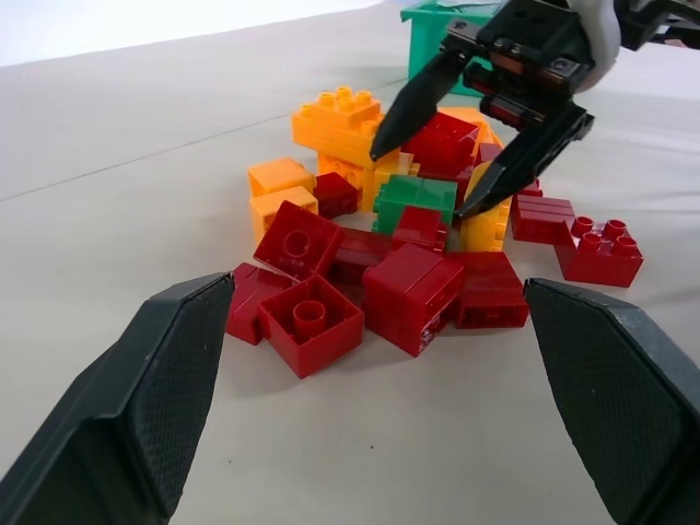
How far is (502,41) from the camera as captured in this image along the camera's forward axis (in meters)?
0.192

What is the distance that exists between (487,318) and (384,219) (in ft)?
0.243

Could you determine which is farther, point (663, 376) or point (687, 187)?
point (687, 187)

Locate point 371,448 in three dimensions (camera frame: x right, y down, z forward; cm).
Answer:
(0.7, 5.9, 13.8)

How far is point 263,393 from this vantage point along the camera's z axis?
0.513ft

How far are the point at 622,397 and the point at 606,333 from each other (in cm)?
1.1

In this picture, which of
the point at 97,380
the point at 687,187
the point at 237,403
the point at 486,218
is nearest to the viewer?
the point at 97,380

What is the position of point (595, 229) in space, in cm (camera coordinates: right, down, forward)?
(13.5, -1.9, 23.5)

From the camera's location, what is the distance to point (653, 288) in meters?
0.209

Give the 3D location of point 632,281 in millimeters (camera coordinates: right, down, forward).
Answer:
(136, 8, 205)

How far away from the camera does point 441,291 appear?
16.1cm

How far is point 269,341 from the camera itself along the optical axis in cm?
16.9

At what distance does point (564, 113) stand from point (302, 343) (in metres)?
0.155

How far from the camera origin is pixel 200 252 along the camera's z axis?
0.228 metres

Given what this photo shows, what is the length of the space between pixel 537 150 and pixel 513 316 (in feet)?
0.258

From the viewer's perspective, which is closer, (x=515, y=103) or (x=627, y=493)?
(x=627, y=493)

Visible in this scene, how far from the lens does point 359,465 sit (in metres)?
0.132

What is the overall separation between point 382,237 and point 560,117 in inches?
3.84

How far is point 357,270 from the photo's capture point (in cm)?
19.3

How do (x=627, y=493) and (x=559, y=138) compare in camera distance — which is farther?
(x=559, y=138)

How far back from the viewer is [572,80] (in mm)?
181

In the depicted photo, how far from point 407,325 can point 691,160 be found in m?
0.308

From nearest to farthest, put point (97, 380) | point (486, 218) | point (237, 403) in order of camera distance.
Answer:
point (97, 380) → point (237, 403) → point (486, 218)
